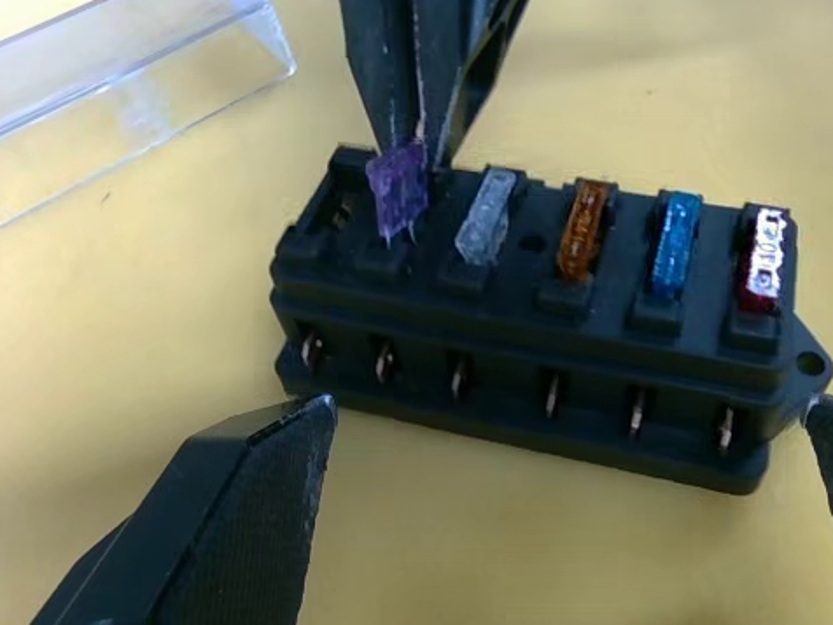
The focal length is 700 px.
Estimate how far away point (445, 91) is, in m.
0.114
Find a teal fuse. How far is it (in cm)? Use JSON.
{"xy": [683, 209], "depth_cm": 12.7}
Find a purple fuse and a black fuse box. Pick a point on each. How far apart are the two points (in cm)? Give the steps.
Purple fuse: pixel (398, 172), depth ~ 11.7 cm
Black fuse box: pixel (604, 373), depth ~ 12.0 cm
Gap across the image ~ 4.8 cm
Depth gap = 12.0 - 11.7 = 0.3 cm
Distance = sqrt(gap across the image**2 + depth gap**2) = sqrt(4.8**2 + 0.3**2) = 4.8 cm
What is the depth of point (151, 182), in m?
0.183
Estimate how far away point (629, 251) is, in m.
0.127
